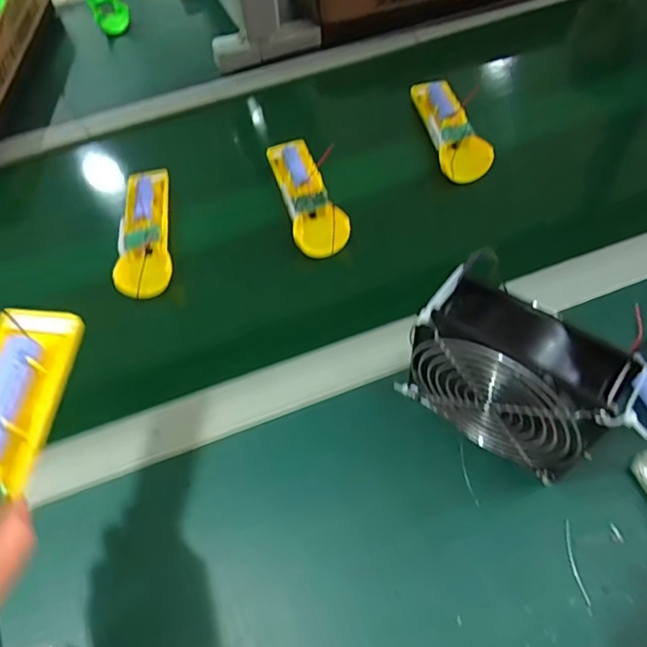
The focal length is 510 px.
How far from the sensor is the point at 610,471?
0.356m

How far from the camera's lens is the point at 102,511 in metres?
0.367

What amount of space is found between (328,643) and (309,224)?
13.99 inches

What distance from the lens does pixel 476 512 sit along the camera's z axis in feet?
1.153

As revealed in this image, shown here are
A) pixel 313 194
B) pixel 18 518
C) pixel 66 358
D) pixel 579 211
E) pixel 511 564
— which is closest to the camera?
pixel 18 518

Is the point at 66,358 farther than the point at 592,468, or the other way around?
the point at 592,468

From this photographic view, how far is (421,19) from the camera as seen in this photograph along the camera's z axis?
72.3 cm

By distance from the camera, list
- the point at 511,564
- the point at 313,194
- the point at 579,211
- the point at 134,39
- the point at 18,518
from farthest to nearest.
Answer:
1. the point at 579,211
2. the point at 134,39
3. the point at 313,194
4. the point at 511,564
5. the point at 18,518

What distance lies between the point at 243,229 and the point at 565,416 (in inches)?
32.24

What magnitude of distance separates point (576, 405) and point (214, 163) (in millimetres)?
841

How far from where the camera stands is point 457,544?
0.342 metres

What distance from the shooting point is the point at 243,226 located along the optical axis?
39.76 inches

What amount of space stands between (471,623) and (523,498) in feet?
0.288

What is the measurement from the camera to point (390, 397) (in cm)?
40.3

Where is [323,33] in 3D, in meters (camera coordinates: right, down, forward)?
(-0.001, -0.393, 0.692)

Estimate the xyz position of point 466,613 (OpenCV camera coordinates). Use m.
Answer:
(0.090, 0.181, 0.321)

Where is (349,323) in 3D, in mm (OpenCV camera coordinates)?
(53, 1, 1021)

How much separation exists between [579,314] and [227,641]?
0.370m

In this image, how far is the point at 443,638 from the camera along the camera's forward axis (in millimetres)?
316

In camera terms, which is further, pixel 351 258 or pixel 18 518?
pixel 351 258

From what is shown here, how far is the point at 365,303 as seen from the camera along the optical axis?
1.005 meters

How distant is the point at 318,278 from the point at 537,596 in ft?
2.484

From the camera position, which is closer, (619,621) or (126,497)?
(619,621)
